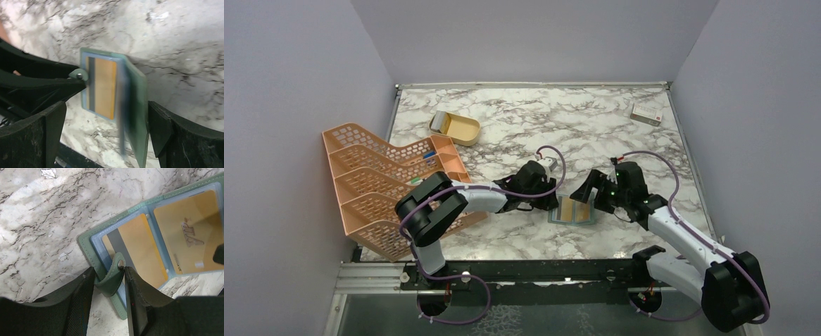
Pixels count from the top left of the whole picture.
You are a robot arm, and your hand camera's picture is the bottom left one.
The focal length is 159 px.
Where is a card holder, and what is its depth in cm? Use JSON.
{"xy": [85, 244], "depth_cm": 14.4}
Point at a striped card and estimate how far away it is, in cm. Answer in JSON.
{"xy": [140, 252], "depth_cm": 17.0}
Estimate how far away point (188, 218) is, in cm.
15.3
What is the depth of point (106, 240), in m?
0.15
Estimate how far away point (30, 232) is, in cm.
12.4
